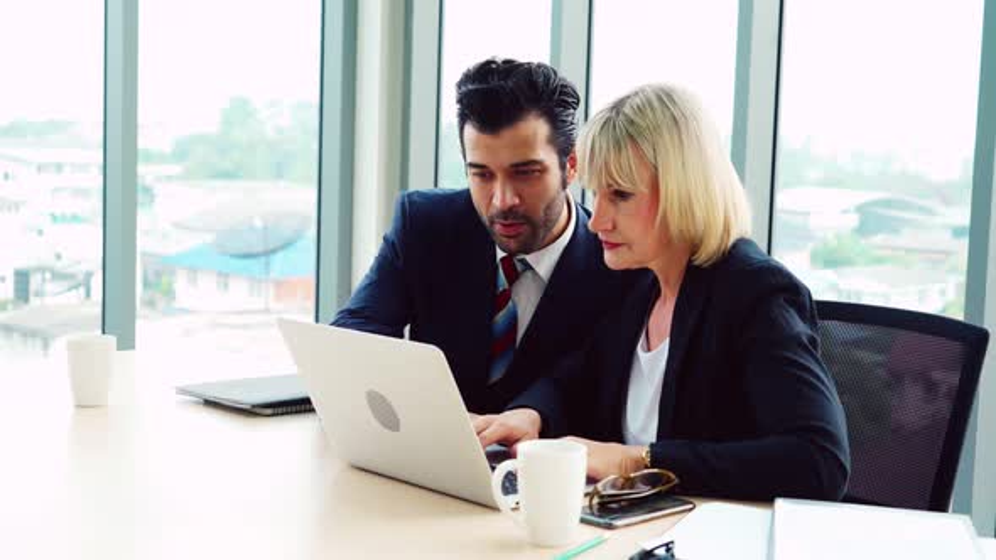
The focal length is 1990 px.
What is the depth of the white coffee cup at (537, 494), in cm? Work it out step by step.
Edge pixels: (539, 438), (539, 546)
Actual span across the view ≈ 12.0 cm
Span in the image = 546 - 438 = 108 px
Depth = focal length · actual span / span in the image = 1990 · 12.0 / 108 = 221.1 cm
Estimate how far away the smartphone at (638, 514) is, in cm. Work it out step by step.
Edge pixels: (580, 519), (696, 504)
Actual span across the view ≈ 13.6 cm
Span in the image = √((696 - 580)² + (519 - 504)²) = 117 px
Depth = focal length · actual span / span in the image = 1990 · 13.6 / 117 = 231.3 cm
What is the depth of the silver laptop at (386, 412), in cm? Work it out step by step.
Edge pixels: (280, 320), (496, 507)
Actual span across the view ≈ 34.5 cm
Span in the image = √((496 - 280)² + (507 - 320)²) = 286 px
Depth = focal length · actual span / span in the image = 1990 · 34.5 / 286 = 240.1 cm
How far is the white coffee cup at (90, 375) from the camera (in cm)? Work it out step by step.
Edge pixels: (90, 333), (90, 407)
Actual span across the view ≈ 10.4 cm
Span in the image = 407 - 333 = 74 px
Depth = focal length · actual span / span in the image = 1990 · 10.4 / 74 = 279.7 cm
